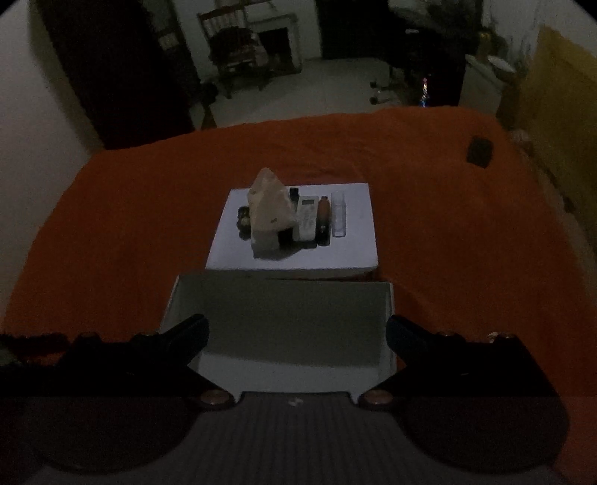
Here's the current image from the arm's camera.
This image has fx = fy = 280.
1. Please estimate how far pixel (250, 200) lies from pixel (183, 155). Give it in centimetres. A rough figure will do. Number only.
50
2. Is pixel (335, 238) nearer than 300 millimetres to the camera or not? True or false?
False.
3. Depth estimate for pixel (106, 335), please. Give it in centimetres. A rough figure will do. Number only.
54
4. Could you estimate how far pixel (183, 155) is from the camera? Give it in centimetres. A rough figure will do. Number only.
91
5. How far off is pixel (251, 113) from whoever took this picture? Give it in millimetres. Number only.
2038
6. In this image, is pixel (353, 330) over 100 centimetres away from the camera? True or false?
False.
